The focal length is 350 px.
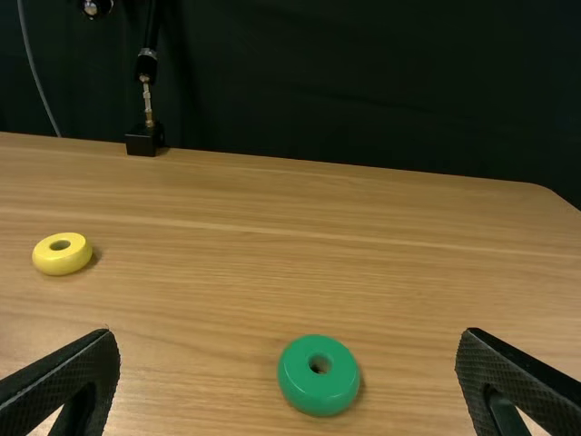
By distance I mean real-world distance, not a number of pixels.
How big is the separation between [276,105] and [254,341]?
19.43 inches

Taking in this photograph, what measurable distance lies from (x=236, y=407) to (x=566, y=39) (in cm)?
72.2

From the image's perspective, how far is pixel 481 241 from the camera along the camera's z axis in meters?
0.441

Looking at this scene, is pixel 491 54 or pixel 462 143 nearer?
pixel 491 54

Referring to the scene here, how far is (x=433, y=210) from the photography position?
500mm

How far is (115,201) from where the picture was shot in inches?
17.49

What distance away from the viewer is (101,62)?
0.630 meters

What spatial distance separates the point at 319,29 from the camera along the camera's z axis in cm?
59.5

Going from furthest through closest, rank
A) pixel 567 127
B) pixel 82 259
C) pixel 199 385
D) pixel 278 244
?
pixel 567 127, pixel 278 244, pixel 82 259, pixel 199 385

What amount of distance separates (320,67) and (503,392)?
2.069 feet

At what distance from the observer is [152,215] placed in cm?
42.3

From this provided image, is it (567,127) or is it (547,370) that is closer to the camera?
(547,370)

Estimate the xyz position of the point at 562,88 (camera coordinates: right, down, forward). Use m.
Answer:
(0.477, -0.225, 0.599)

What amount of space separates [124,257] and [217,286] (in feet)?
0.340

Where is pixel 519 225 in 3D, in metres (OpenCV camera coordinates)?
(0.327, 0.008, 0.486)

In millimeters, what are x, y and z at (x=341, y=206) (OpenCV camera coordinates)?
(79, -18, 486)

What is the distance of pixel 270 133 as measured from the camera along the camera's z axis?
27.20 inches

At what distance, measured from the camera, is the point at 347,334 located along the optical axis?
0.296m

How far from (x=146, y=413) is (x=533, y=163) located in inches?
29.62

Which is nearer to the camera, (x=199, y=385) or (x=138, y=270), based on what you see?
(x=199, y=385)

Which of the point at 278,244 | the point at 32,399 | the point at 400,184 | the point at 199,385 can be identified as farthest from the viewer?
the point at 400,184

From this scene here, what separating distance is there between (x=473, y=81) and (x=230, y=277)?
1.811ft

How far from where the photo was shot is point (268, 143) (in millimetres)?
701
